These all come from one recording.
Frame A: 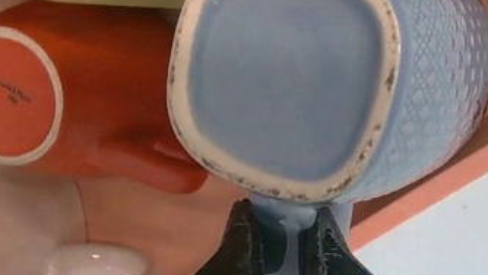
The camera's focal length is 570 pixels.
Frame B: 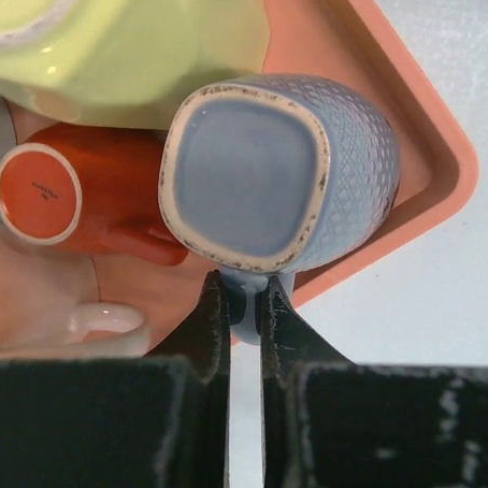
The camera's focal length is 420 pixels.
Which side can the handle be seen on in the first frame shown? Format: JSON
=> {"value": "left"}
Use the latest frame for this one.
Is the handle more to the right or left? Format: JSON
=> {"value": "left"}
